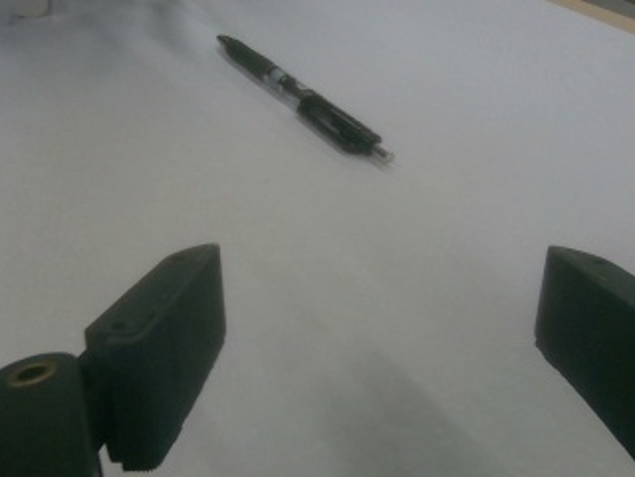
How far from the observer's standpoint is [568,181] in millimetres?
205

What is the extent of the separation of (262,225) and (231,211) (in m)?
0.016

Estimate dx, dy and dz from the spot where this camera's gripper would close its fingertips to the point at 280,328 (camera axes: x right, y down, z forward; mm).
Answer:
(-28, 25, 40)

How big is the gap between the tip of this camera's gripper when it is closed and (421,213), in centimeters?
8.5

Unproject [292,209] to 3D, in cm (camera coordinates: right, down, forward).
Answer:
(-1.0, -1.2, 18.8)

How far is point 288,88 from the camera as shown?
0.239 metres

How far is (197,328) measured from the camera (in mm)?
82

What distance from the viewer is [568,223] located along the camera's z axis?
0.187 meters

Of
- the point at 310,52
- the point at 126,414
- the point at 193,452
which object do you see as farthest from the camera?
the point at 310,52

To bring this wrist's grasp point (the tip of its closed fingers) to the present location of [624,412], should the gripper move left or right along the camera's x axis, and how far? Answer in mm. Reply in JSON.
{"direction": "right", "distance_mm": 38}

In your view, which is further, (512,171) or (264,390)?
(512,171)

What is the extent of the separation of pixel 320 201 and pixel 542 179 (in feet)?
0.363

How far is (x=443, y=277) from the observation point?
0.167 m

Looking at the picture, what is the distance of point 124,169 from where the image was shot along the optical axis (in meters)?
0.202

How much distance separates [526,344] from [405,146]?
11.4 cm

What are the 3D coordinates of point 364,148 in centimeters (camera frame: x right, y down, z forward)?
(2.3, -4.4, 21.1)

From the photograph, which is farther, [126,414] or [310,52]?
[310,52]

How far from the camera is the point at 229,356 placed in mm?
145

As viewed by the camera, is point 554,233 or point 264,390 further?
point 554,233

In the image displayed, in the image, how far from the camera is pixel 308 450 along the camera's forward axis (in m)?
0.127

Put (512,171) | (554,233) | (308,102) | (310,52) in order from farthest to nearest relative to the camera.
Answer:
1. (310,52)
2. (308,102)
3. (512,171)
4. (554,233)

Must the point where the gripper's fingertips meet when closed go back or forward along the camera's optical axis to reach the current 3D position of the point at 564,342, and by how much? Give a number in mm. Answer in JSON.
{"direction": "back", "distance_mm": 25}

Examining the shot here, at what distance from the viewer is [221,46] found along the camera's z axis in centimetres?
27.8

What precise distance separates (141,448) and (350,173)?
0.156 m

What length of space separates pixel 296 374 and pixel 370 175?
10.2 cm

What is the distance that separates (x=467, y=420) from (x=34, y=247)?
0.556ft

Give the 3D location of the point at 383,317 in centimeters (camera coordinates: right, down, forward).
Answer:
(2.4, 2.8, 15.6)
